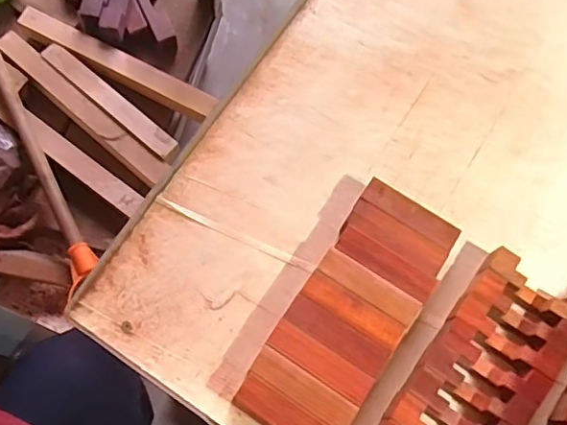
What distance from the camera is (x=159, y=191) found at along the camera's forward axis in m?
0.46

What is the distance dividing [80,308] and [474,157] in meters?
0.35

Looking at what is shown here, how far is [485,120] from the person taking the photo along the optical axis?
522mm

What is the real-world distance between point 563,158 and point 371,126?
0.16m

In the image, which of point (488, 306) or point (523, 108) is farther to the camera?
point (523, 108)

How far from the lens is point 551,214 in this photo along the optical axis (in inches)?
19.63

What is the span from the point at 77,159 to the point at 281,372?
1.982 ft

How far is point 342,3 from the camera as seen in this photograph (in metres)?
0.54

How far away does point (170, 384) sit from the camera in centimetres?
41.6

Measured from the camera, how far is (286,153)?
491 mm

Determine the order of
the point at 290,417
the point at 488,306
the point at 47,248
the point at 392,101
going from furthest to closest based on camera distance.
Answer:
the point at 47,248 → the point at 392,101 → the point at 488,306 → the point at 290,417

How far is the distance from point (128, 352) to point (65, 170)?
52.2 cm

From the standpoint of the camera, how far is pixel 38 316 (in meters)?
0.85

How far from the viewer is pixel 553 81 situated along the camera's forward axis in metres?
0.54

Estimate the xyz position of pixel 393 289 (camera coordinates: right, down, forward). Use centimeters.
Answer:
(8.0, 5.8, 43.6)

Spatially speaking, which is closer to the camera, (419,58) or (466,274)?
(466,274)

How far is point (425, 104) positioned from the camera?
1.706ft

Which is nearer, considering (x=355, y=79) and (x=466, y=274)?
(x=466, y=274)

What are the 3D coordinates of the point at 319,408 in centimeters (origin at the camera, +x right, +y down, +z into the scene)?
(2.4, 13.7, 39.7)

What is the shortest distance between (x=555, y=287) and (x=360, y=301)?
0.16 metres

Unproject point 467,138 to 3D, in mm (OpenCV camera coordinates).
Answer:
(152, -60, 515)

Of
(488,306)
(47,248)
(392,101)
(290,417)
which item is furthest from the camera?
(47,248)

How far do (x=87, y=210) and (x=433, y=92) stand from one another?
540 mm
